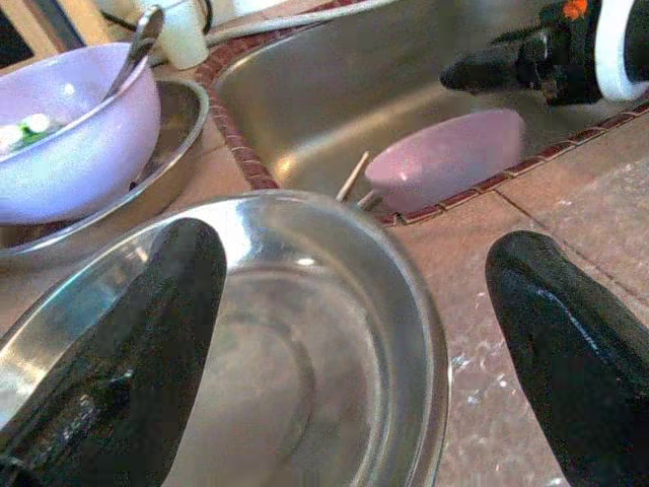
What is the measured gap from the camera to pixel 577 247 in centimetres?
16.0

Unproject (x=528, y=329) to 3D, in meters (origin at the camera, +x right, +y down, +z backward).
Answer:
(0.040, 0.017, -0.081)

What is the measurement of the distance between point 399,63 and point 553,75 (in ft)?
0.935

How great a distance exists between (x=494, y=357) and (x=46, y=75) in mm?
319

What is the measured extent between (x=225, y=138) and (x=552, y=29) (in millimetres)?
208

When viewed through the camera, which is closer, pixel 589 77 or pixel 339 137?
pixel 589 77

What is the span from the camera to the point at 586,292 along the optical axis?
7.1 centimetres

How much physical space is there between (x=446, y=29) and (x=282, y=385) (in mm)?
476

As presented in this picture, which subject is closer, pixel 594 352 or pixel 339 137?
pixel 594 352

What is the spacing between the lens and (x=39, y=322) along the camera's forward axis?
0.520ft

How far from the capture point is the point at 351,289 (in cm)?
15.9

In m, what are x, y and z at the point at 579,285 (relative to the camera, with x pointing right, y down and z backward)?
(0.045, 0.008, -0.073)

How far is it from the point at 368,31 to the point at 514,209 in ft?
1.129

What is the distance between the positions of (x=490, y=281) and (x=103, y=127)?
19.4 cm

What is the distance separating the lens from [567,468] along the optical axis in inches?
2.81

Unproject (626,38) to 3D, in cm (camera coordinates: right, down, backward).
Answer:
(14.1, -9.7, -19.4)

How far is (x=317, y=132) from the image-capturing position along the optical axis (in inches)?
19.31

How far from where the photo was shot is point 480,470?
118 mm

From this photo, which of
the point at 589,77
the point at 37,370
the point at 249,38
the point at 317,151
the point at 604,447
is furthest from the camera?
the point at 317,151

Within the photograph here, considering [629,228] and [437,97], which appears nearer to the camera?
[629,228]

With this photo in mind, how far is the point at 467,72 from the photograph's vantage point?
27.3 cm

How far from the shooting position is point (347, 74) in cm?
46.6

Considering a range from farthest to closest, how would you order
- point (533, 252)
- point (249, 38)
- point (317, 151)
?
point (317, 151) > point (249, 38) > point (533, 252)
